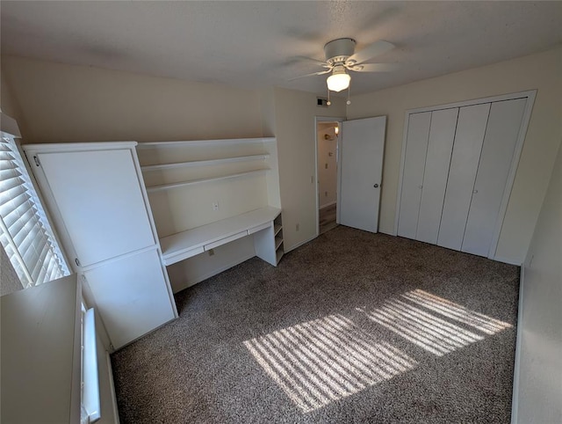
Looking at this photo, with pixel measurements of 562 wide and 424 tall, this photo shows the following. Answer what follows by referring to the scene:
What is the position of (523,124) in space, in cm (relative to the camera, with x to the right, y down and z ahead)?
(271, -97, 248)

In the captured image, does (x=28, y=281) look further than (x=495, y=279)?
No

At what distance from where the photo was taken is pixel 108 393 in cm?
147

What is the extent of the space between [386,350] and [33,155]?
9.82ft

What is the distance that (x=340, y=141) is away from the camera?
4.14 meters

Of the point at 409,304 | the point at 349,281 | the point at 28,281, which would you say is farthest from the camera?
the point at 349,281

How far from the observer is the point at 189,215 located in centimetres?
270

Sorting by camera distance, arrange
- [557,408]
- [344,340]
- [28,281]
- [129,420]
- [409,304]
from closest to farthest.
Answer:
[557,408], [28,281], [129,420], [344,340], [409,304]

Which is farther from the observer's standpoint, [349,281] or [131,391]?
[349,281]

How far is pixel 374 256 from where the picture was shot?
10.8 ft

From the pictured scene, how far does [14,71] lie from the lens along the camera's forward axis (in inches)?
65.3

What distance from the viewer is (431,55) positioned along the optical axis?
2.13 meters

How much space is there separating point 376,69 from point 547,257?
2215 mm

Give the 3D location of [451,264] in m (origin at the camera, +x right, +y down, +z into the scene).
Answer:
(2.28, 0.70, 2.97)

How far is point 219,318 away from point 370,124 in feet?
11.8

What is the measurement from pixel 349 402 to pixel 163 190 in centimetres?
250

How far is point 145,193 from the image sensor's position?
195 centimetres

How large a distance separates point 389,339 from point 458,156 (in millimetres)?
2611

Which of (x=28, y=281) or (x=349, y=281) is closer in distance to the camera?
(x=28, y=281)

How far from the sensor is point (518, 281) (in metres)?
2.52

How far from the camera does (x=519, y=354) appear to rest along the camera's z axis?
164cm

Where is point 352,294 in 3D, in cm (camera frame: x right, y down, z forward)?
(82, 94, 254)

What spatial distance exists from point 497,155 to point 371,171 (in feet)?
5.19
